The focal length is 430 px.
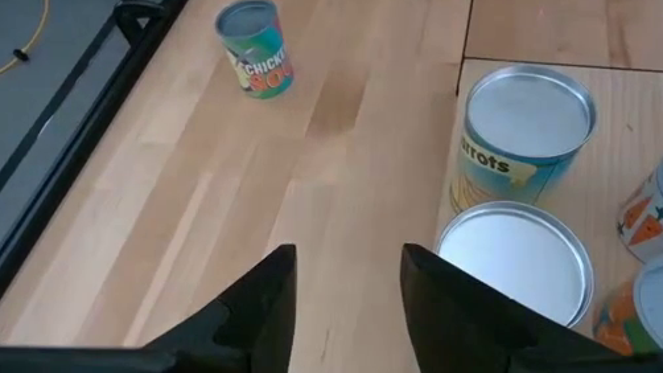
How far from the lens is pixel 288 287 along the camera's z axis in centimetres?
8.5

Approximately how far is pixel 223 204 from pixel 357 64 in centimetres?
22.2

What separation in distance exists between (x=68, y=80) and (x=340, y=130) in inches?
83.69

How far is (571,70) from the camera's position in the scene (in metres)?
0.384

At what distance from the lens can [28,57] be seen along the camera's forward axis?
7.247 feet

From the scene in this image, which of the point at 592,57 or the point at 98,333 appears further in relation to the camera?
the point at 592,57

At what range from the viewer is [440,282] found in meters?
0.083

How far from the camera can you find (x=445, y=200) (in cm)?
33.9

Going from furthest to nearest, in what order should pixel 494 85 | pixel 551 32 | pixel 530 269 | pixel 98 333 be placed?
pixel 551 32 > pixel 98 333 > pixel 494 85 > pixel 530 269

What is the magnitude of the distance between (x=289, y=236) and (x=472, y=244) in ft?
0.676

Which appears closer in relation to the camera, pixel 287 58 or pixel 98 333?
pixel 98 333

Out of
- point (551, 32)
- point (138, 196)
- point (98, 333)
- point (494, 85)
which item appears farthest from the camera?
point (551, 32)

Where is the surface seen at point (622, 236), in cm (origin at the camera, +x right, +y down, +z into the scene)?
(19.8, 3.4, 30.1)

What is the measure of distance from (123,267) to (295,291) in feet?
1.176

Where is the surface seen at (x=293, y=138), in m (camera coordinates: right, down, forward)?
(-0.040, -0.051, 0.447)

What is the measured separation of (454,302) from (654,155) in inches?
13.39

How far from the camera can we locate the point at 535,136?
9.58 inches

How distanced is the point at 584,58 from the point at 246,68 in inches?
13.73

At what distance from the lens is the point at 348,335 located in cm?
33.6

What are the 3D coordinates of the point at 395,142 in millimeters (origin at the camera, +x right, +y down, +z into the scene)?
(63, -44, 428)

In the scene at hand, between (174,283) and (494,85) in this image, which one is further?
(174,283)

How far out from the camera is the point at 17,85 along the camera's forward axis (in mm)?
2093

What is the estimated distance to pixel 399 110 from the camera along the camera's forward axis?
44.8 cm
